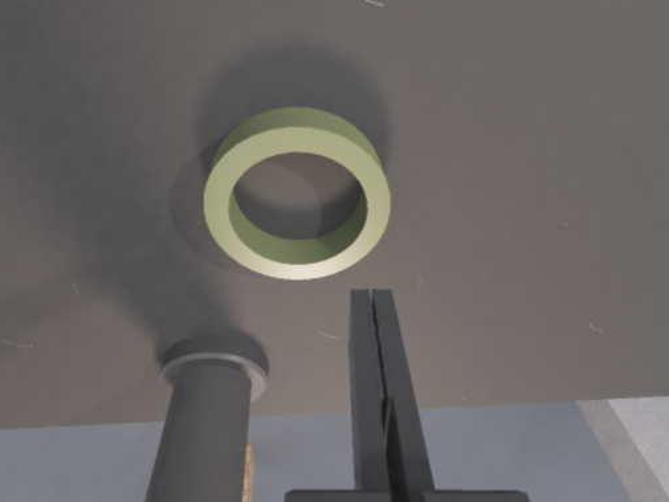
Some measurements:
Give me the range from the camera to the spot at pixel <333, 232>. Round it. About 25 centimetres
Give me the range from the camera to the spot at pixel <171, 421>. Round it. About 28 centimetres
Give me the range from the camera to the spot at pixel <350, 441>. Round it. About 236 centimetres
